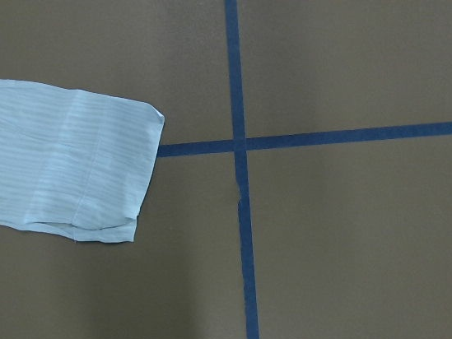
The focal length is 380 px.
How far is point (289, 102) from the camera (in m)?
0.31
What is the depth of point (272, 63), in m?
0.31
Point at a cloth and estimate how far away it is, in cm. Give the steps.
Position in the image: (36, 156)
Edges: (23, 229), (50, 85)
Apparent size = sqrt((50 - 23)**2 + (229 - 85)**2) = 147 px
Physical size ~ 12.3 cm
Depth = focal length * physical size / apparent size = 380 * 12.3 / 147 = 31.8 cm
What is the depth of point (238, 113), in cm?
31.0
